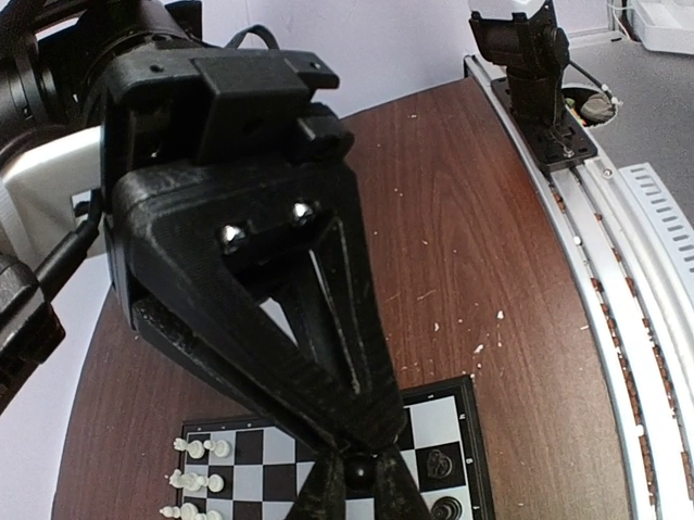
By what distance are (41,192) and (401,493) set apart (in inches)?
4.25

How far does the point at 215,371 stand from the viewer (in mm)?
95

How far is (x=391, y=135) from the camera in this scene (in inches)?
18.58

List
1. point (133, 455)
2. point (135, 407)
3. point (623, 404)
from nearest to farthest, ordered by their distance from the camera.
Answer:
point (623, 404), point (133, 455), point (135, 407)

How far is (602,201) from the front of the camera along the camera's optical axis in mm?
281

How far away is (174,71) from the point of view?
0.209 feet

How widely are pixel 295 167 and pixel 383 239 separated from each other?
281mm

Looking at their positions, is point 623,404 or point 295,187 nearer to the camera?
point 295,187

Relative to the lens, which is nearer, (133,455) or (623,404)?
(623,404)

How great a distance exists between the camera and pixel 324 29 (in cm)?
50.1

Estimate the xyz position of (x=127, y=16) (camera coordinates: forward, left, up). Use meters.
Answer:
(0.107, 0.089, 0.098)

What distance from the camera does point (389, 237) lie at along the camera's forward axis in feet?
1.212

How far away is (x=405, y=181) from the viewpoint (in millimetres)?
406

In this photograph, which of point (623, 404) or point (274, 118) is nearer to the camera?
point (274, 118)

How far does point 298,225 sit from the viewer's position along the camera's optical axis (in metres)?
0.092

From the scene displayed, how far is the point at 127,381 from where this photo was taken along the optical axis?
1.385 ft

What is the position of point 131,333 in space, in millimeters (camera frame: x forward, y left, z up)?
(476, 322, -108)

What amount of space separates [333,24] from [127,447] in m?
0.662

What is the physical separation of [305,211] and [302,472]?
23.5 centimetres

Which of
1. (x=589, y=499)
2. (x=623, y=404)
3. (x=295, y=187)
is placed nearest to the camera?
(x=295, y=187)

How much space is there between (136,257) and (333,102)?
588 mm

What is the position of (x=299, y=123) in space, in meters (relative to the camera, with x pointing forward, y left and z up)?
(0.090, 0.013, 0.036)

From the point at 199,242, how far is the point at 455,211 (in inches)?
12.42
